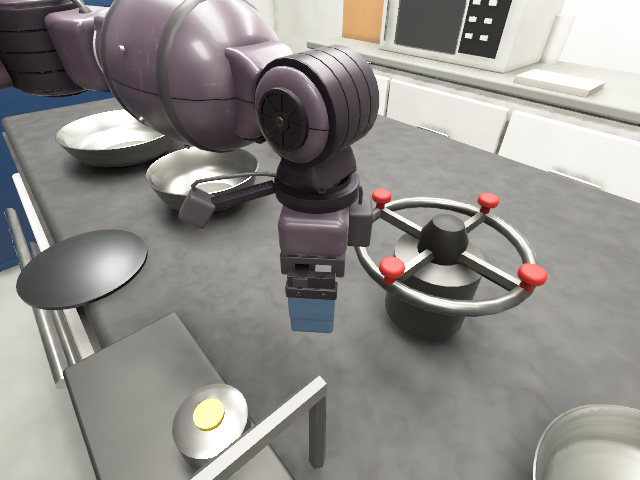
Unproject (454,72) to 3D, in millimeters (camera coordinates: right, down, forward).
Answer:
(672, -837, 1730)

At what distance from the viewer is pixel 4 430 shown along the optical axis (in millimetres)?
1187

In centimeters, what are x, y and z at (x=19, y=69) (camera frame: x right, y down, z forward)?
(-30.5, -17.3, 35.1)

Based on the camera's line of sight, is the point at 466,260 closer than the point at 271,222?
Yes

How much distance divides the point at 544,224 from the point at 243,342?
614 mm

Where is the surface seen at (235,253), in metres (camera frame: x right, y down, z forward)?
(-0.149, 0.024, 0.609)

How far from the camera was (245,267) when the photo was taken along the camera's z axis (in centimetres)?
58.1

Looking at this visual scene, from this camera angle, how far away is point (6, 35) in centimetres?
33.1

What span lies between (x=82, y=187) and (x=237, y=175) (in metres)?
0.70

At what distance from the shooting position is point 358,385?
41.9 centimetres

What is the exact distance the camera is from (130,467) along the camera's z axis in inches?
12.88

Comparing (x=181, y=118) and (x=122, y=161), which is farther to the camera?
(x=122, y=161)

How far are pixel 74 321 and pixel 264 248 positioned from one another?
14.60 inches

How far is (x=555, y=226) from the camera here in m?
0.68

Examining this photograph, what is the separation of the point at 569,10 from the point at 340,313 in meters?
2.89

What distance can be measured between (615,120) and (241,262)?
1.60m

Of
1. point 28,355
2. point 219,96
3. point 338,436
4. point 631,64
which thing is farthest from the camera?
point 631,64

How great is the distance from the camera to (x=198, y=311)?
1.662 feet

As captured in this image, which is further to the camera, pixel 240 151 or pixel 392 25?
pixel 392 25

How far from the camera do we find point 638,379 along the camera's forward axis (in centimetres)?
42.8

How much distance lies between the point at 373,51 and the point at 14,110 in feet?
6.11

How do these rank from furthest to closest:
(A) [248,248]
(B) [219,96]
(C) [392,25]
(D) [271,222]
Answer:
(C) [392,25]
(D) [271,222]
(A) [248,248]
(B) [219,96]

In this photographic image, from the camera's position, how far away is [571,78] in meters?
1.51
